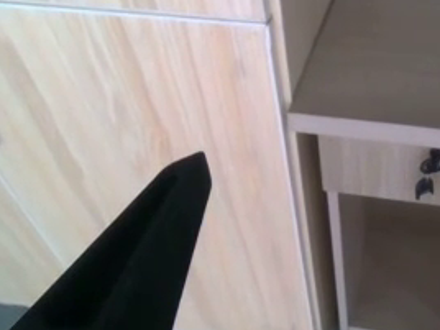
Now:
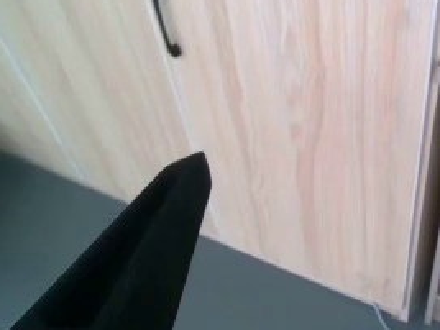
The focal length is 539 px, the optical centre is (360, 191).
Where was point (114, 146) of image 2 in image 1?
out of view
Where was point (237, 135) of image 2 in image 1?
[89, 214]
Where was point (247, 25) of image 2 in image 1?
[64, 99]
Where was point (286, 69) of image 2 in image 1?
[124, 139]
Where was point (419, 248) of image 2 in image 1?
[318, 289]
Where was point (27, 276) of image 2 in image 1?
out of view
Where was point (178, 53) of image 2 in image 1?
out of view
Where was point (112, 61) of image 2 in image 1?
out of view
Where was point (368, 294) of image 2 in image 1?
out of view
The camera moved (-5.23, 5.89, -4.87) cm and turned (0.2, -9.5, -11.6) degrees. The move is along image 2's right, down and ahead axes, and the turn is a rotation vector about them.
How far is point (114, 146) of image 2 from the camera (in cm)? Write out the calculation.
Same point in image 1: out of view, so can't triangulate
Depth ≈ 102.3 cm
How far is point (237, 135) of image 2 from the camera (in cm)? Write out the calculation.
Same point in image 1: (89, 214)
Lens distortion: small
Without the rotation = (89, 214) rotated by (-0.2, 9.5, 11.6) degrees = (193, 172)
Disparity in x = 193 - 237 = -44 px
Pixels from centre = 193 - 360 = -167 px
Depth = (focal length * move right - pixels from centre * move ahead) / disparity = (539 * (-5.23) - (-167) * (-4.87)) / (-44) = (-2818.97 - 813.29) / (-44) = -3632.26 / (-44) = 82.6 cm
